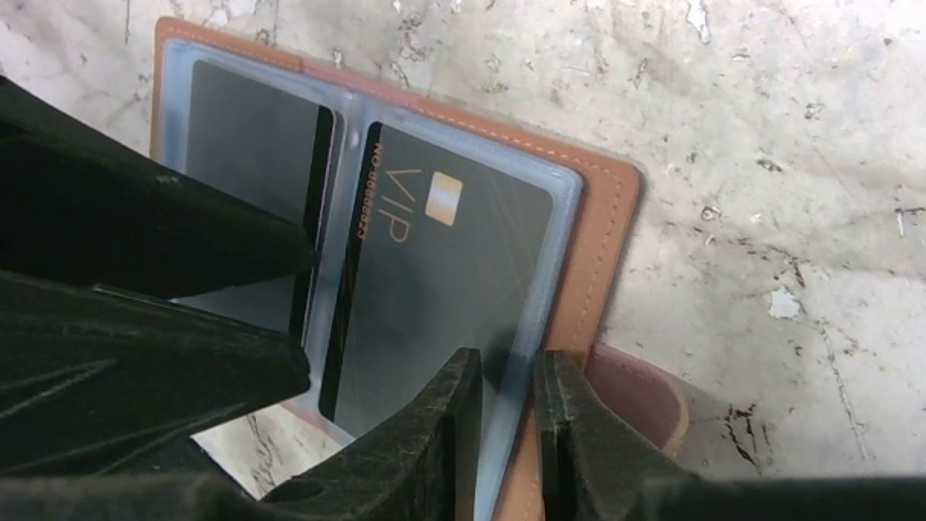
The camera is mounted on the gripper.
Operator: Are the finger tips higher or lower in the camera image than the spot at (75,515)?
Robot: higher
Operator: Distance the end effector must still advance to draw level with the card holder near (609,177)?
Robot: about 24 mm
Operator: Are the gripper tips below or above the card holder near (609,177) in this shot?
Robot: below
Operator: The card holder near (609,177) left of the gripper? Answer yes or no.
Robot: no
